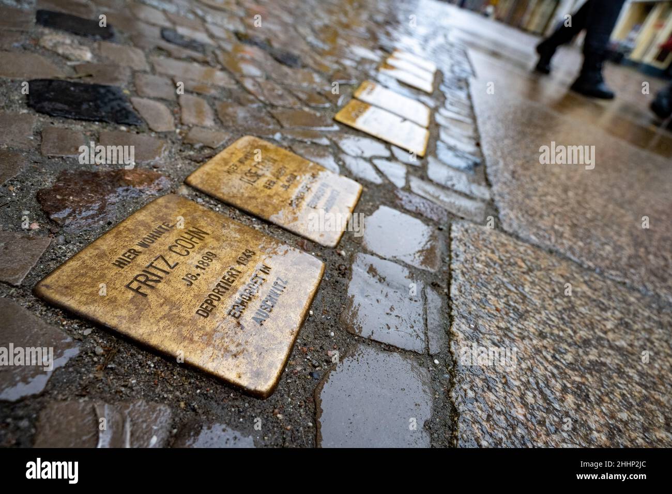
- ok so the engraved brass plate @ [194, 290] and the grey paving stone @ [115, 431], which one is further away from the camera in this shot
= engraved brass plate
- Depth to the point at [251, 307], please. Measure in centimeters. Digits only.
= 16.0
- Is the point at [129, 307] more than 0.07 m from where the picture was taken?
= yes
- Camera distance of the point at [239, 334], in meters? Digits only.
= 0.153
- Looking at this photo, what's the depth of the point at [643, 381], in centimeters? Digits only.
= 19.1
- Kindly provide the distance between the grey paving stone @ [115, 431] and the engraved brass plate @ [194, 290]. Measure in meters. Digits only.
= 0.054
